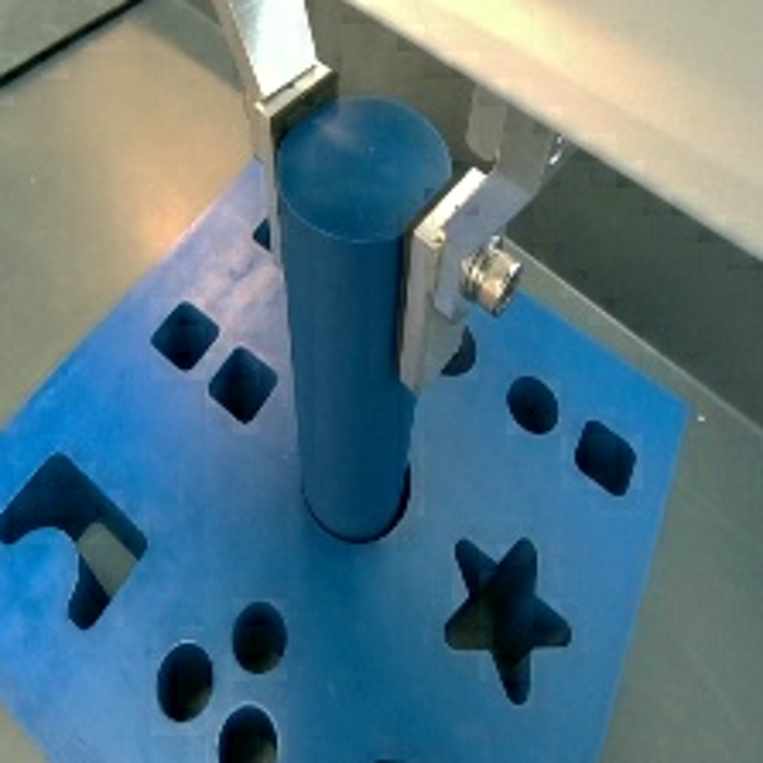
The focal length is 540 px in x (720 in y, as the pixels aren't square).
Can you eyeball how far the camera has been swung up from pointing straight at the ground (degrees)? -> approx. 37°
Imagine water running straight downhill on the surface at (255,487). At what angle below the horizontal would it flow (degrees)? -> approx. 1°
